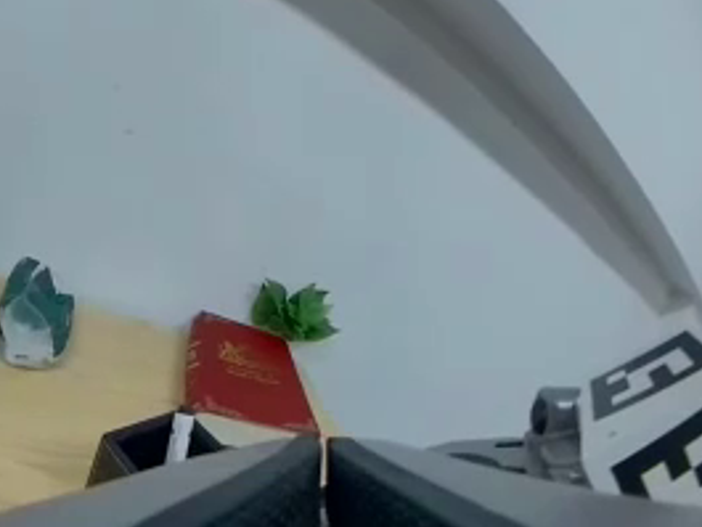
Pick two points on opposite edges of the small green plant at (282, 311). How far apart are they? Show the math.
Physical size ≈ 15.3 cm
Edge pixels: (252, 311), (329, 311)
Size in the image = 329 - 252 = 77 px
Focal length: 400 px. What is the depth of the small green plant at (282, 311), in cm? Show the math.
Distance = focal length * physical size / size in the image = 400 * 15.3 / 77 = 79.5 cm
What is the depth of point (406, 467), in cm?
8.9
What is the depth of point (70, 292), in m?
0.60
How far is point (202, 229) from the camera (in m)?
0.67
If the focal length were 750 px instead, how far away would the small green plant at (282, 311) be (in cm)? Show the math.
Distance = focal length * physical size / size in the image = 750 * 15.3 / 77 = 149.0 cm
